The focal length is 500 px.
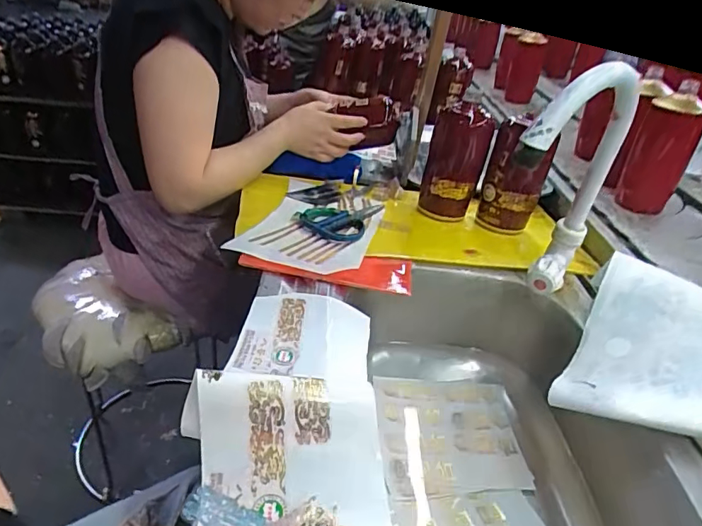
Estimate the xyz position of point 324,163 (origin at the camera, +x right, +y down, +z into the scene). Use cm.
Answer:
(-4.7, -17.4, 88.0)

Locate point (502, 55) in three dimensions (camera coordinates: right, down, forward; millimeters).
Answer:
(563, -775, 1920)

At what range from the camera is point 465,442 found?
2.030ft

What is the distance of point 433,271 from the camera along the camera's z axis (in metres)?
0.703

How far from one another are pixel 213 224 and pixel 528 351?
0.528 meters

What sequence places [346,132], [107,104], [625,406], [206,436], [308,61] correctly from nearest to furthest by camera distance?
[206,436]
[625,406]
[107,104]
[346,132]
[308,61]

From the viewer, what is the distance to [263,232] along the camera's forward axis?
0.659m

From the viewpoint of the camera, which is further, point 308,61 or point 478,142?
point 308,61

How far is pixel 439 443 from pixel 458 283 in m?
0.216

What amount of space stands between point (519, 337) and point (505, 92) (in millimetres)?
1279

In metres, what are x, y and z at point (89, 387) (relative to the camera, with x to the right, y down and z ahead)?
(-0.454, 0.216, 0.842)

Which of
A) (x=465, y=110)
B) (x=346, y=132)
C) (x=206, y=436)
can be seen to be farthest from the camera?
(x=346, y=132)

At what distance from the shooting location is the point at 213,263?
848 mm

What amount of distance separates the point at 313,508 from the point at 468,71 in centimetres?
118.1

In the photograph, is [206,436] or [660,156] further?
[660,156]

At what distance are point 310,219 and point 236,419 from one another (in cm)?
38.4

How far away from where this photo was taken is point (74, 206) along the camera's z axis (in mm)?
1716

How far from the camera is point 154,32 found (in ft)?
1.924

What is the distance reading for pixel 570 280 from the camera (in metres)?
0.704

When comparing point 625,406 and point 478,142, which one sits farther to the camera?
point 478,142

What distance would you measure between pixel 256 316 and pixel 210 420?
17.1 centimetres

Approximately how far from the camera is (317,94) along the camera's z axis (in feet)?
2.990

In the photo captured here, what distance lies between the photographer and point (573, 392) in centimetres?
53.7
